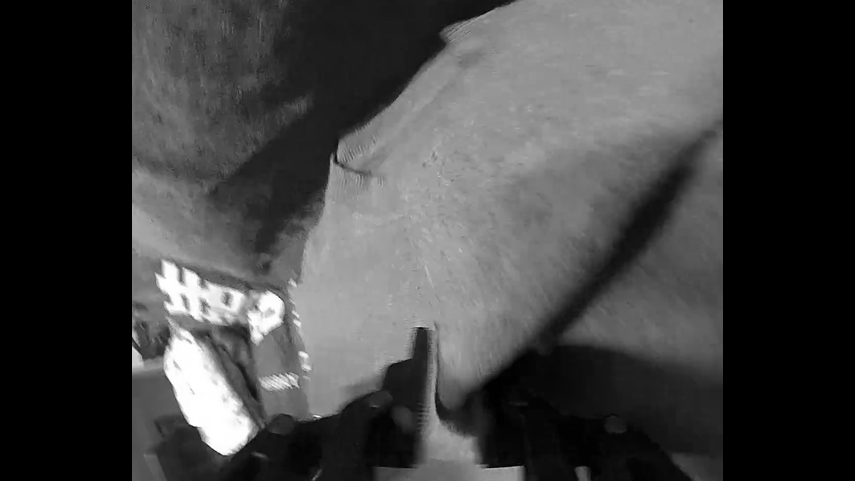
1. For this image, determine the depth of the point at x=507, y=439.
approximately 7.4 cm
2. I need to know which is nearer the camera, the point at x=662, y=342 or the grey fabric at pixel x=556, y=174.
the point at x=662, y=342
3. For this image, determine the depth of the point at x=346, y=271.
approximately 24.5 cm
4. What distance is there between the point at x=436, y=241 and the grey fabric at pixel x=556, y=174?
approximately 7.4 cm
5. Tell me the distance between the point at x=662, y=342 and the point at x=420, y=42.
approximately 18.8 cm
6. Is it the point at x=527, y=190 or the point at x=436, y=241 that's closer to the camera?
the point at x=527, y=190
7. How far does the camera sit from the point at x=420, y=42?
approximately 16.0 cm
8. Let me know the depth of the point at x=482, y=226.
approximately 14.3 cm
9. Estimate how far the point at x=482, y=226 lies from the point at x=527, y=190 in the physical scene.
approximately 2.9 cm
